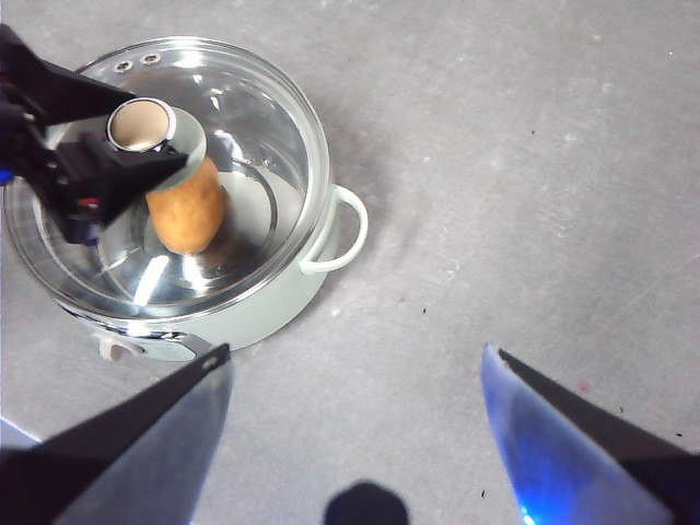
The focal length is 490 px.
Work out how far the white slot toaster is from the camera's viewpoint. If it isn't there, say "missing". missing
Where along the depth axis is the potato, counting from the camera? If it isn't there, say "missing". 39.4cm
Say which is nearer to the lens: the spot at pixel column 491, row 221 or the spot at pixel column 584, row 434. the spot at pixel column 584, row 434
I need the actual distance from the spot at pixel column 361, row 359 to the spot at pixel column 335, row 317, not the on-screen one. 4.7cm
